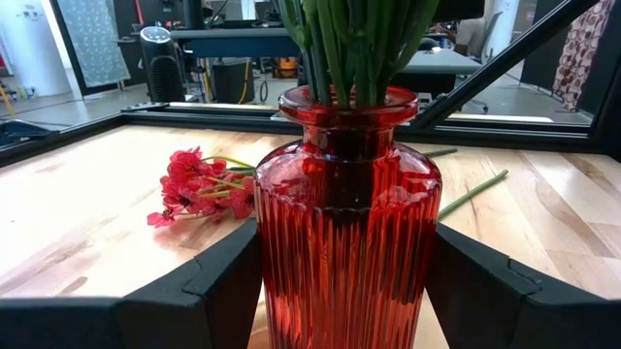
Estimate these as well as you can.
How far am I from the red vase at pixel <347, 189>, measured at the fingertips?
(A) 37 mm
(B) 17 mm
A
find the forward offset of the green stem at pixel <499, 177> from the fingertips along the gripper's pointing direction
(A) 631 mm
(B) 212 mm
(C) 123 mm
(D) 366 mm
B
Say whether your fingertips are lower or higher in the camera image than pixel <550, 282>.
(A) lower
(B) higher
B
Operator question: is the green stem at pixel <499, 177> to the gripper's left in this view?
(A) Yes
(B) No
B
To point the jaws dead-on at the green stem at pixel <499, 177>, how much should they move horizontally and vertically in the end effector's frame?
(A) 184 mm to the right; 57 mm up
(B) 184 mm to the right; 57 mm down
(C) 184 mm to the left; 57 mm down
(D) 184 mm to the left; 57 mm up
B
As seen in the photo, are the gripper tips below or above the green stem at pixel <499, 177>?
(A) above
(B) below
B
